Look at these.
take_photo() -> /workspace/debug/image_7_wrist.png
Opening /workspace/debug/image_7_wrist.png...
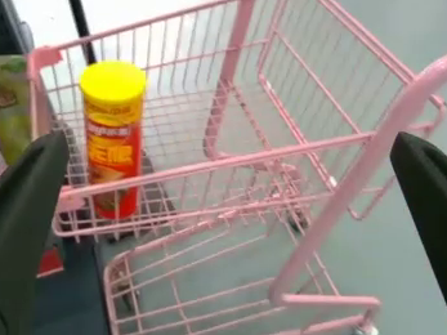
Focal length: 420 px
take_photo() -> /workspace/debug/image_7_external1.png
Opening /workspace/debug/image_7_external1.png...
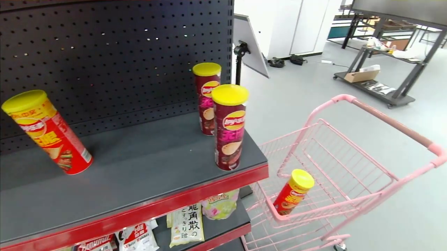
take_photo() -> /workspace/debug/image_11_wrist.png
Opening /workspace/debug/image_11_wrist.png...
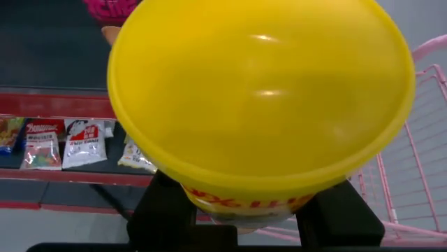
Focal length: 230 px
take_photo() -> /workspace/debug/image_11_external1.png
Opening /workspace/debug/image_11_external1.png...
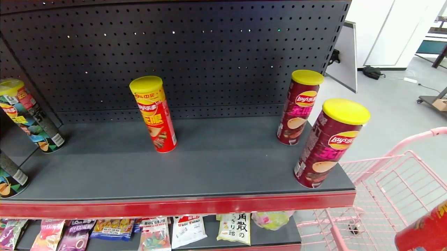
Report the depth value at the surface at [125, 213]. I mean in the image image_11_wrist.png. 104 centimeters.
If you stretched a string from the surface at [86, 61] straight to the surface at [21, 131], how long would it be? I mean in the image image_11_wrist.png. 61 centimeters.
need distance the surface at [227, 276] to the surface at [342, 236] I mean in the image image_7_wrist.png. 39 centimeters.
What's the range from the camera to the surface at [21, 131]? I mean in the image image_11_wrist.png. 75 centimeters.
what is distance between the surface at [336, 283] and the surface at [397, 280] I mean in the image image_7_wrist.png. 18 centimeters.
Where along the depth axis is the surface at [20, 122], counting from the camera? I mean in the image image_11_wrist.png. 76 centimeters.
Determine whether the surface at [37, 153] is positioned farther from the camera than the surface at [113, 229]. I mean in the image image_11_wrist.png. No.
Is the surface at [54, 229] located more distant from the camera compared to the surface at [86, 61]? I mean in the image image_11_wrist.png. Yes.
